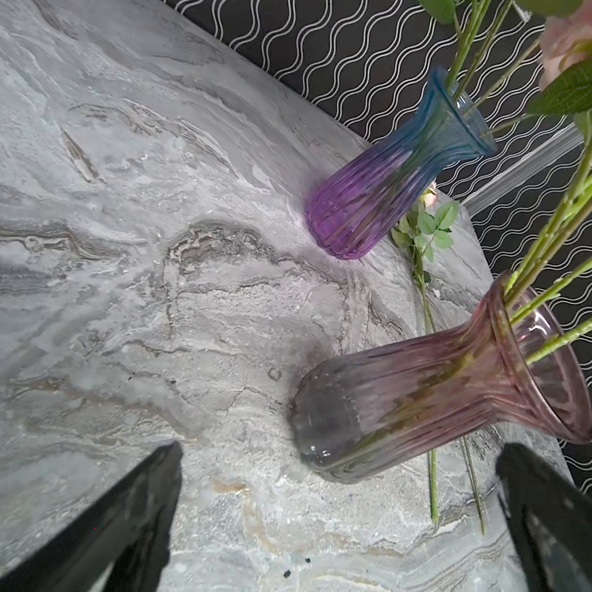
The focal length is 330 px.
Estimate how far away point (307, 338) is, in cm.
35.8
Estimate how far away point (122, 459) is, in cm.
21.5
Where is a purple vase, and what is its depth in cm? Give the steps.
Pixel: (389, 401)
Endpoints: (292, 401), (573, 352)
Apparent span = sqrt((573 - 292)^2 + (401 - 352)^2) = 285 px
Physical span ≈ 22.1 cm
Depth = focal length * physical span / apparent span = 330 * 22.1 / 285 = 25.6 cm
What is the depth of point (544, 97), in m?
0.175
